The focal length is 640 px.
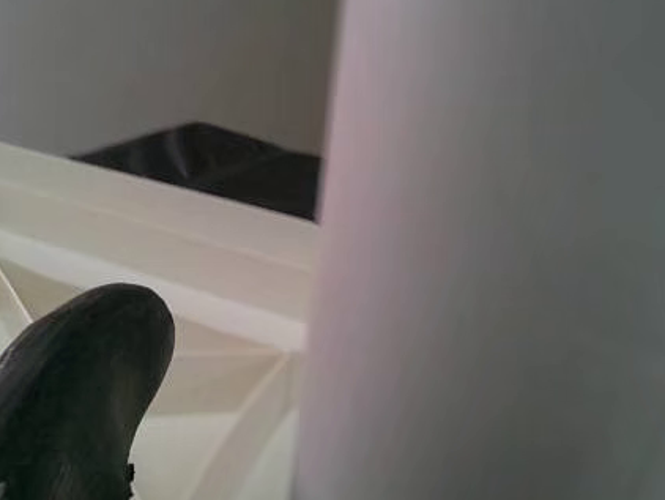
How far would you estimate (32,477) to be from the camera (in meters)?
0.06

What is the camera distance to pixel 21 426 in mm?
62

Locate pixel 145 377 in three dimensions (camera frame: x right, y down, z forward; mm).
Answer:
(-25, 17, 85)

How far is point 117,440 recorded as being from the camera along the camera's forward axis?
76 mm

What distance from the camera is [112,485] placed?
75 mm

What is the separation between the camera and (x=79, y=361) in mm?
70

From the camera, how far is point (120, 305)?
84mm

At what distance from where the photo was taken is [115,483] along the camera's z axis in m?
0.08

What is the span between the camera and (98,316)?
78 mm

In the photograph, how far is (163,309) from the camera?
0.310 feet

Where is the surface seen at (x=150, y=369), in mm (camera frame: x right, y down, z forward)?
(-25, 17, 87)
